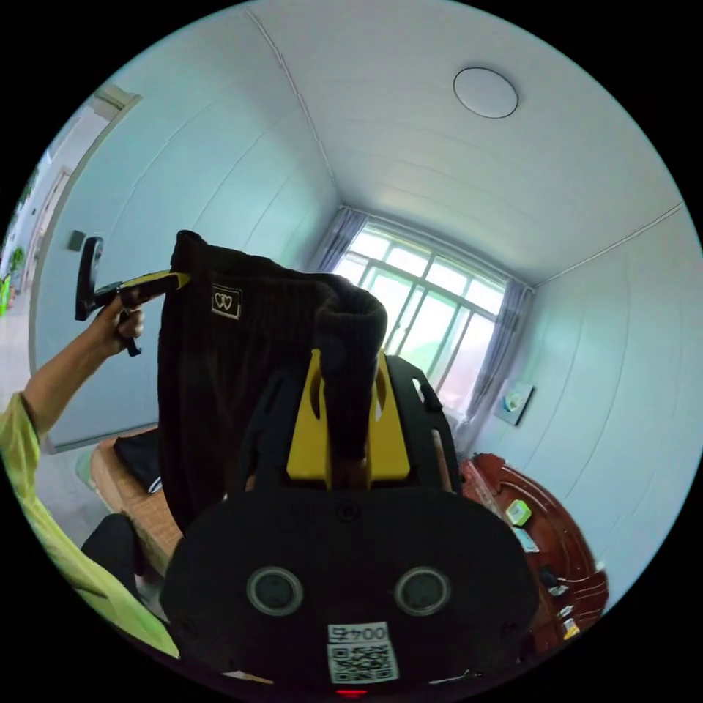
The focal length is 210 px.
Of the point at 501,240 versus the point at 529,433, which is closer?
the point at 529,433

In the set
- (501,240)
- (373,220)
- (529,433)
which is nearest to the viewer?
(529,433)

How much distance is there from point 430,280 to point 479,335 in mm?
1187

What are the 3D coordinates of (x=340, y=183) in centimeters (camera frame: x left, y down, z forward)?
(21.4, -304.4, 280.2)

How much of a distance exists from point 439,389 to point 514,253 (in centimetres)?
243.2

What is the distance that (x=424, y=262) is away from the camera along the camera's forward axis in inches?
125.28

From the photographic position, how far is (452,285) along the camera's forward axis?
120.53 inches

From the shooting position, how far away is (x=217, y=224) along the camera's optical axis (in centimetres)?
157.2

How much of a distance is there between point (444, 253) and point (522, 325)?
5.663 ft

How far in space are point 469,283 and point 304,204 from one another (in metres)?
2.89

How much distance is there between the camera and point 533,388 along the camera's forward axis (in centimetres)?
186.9

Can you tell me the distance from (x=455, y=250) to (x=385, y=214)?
1.40 metres

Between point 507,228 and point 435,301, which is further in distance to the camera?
point 435,301

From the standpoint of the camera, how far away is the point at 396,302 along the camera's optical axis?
10.608 feet

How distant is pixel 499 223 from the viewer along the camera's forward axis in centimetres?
203.8

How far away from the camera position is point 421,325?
122.53 inches

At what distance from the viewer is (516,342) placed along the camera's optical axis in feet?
8.46

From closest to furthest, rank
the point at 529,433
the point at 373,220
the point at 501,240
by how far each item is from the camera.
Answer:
the point at 529,433 → the point at 501,240 → the point at 373,220

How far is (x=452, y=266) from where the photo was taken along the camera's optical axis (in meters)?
3.08

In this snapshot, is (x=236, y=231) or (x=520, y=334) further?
(x=520, y=334)

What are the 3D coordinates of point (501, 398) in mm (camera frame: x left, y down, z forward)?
(-2051, 527, 2422)

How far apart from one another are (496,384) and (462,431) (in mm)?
853

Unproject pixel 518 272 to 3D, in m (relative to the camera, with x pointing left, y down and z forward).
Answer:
(-2.714, -1.444, 2.590)
